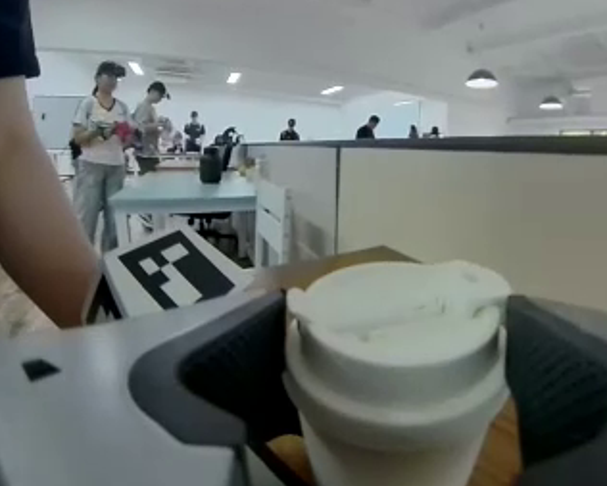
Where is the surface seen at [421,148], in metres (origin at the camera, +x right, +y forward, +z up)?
(0.249, 0.562, 0.196)

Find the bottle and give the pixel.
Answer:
[387,481]

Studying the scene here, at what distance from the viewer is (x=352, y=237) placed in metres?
0.920

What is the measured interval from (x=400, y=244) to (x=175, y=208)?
104.4 cm

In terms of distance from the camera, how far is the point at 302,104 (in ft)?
17.758

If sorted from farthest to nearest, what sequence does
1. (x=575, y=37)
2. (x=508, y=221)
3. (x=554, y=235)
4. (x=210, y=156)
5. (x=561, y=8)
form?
(x=575, y=37), (x=561, y=8), (x=210, y=156), (x=508, y=221), (x=554, y=235)

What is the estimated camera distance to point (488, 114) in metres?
4.683

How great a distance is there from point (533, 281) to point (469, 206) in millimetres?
176

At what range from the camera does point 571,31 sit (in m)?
2.321

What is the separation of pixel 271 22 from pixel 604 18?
5.308 meters

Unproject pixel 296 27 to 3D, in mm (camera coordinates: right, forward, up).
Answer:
(-306, 3896, 3370)

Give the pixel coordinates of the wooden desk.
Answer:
[496,477]

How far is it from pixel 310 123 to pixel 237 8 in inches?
101.11

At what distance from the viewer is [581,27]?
2.164 metres

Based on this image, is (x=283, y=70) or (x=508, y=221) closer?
(x=508, y=221)

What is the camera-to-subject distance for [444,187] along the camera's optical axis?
0.524 m

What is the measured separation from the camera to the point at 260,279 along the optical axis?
0.612m

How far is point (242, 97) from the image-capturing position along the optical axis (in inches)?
208.65

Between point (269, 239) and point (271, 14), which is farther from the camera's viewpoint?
point (271, 14)

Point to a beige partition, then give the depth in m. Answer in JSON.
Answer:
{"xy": [602, 239], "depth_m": 0.264}
